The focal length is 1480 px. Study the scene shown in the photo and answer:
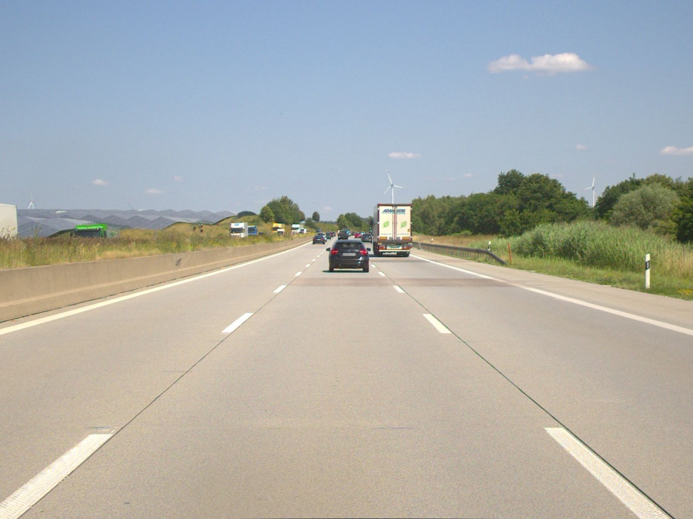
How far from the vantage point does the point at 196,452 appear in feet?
34.4

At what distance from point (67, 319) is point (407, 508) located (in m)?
18.5

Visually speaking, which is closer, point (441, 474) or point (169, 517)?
point (169, 517)

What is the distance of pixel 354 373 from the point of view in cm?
1646

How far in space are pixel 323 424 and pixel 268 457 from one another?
196 centimetres

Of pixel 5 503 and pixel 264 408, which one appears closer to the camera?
pixel 5 503

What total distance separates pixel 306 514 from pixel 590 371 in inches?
365

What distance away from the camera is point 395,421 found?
483 inches

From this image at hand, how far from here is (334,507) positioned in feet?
27.6

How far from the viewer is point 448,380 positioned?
15.9 metres

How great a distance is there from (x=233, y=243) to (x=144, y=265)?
1347 inches

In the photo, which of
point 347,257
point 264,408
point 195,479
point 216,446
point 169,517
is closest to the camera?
point 169,517

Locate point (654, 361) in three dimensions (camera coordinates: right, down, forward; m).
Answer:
(3.81, 1.25, 18.33)

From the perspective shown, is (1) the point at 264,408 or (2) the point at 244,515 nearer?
(2) the point at 244,515

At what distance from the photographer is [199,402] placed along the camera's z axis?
13.7 metres

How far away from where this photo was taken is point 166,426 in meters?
12.0

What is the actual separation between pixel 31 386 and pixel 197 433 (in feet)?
12.9

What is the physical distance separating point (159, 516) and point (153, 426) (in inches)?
149

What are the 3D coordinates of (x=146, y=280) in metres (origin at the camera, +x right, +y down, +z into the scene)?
(-5.78, 0.61, 42.97)

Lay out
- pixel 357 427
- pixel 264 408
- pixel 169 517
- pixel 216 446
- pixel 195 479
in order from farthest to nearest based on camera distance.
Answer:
pixel 264 408, pixel 357 427, pixel 216 446, pixel 195 479, pixel 169 517

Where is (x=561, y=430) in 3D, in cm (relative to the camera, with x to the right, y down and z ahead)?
(171, 134, 1174)

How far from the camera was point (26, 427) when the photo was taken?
1177cm

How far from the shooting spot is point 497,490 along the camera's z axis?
891 cm
